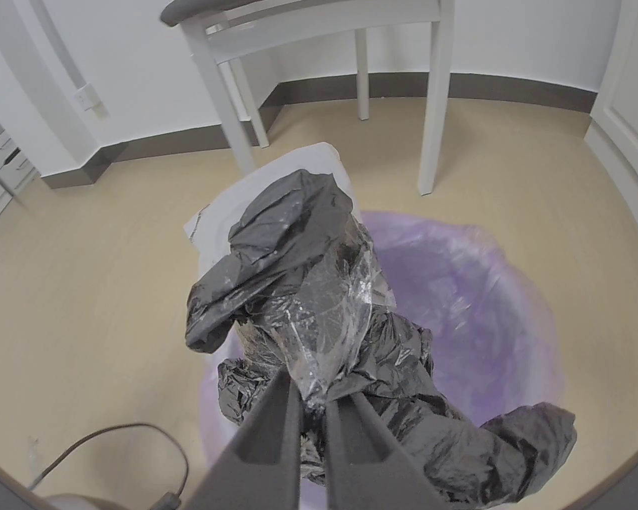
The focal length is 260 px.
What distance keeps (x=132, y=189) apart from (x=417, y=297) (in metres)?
0.95

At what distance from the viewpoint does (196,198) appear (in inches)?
26.26

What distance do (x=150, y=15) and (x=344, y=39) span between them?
585 mm

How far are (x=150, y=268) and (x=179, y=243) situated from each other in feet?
0.31

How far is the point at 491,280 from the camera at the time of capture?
0.18 meters

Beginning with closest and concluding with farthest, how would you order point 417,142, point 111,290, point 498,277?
point 498,277
point 111,290
point 417,142

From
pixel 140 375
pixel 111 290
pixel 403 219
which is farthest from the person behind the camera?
pixel 111 290

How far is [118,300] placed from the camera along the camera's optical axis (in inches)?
20.18

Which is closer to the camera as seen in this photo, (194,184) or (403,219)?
(403,219)

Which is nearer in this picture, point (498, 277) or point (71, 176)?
point (498, 277)

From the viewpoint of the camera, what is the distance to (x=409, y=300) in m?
0.27

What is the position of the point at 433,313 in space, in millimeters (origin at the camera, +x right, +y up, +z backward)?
(116, -60, -249)

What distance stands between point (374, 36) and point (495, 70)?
16.73 inches

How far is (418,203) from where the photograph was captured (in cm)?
53.2

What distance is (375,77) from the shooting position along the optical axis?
0.75m

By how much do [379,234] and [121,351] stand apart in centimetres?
55.8

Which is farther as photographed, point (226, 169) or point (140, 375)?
point (226, 169)

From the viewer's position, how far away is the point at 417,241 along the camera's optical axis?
0.21 meters

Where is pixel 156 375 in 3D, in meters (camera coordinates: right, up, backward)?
(-0.296, -0.228, -0.408)

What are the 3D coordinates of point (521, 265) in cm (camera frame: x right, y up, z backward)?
(37.7, -2.7, -41.2)

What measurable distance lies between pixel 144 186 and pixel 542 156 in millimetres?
1235

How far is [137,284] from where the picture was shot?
0.53 meters

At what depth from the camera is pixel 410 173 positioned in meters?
0.58
